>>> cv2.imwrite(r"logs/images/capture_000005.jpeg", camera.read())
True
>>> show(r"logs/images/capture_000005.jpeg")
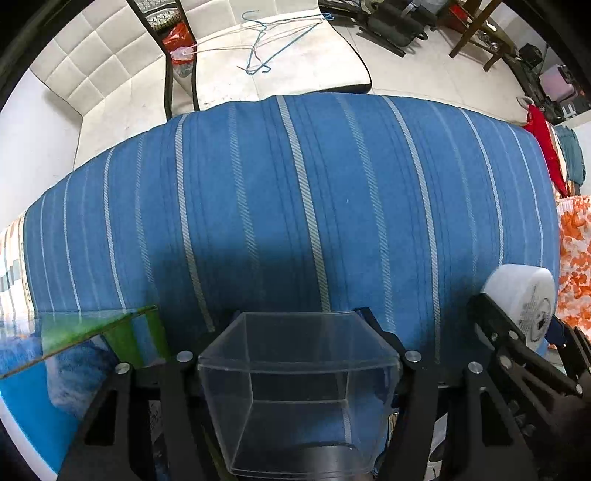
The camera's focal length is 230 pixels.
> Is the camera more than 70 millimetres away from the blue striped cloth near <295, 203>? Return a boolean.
True
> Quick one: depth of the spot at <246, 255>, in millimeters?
116 millimetres.
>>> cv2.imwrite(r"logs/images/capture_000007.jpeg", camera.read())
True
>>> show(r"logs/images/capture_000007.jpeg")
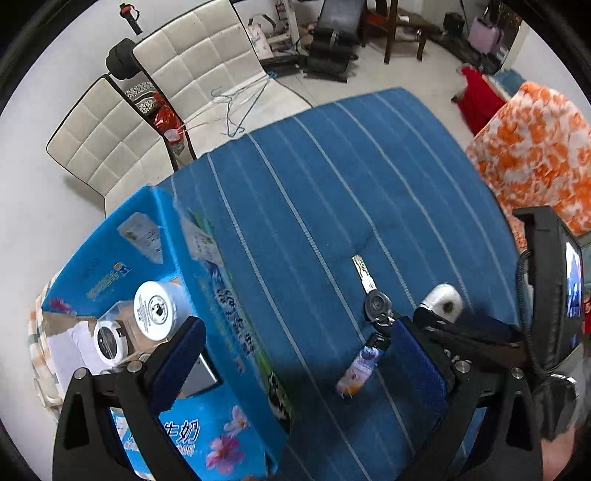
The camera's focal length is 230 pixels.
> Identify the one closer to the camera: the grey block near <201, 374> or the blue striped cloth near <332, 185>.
The grey block.
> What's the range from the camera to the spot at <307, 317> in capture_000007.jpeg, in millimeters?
230 millimetres.
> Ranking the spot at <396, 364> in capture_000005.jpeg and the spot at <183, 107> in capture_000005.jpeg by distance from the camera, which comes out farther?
The spot at <183, 107> in capture_000005.jpeg.
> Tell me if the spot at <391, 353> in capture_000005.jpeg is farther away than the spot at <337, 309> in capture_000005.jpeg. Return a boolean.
False
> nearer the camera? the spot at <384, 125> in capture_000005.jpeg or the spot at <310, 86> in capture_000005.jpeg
The spot at <384, 125> in capture_000005.jpeg.
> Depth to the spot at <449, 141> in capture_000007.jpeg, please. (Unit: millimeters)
246 millimetres.
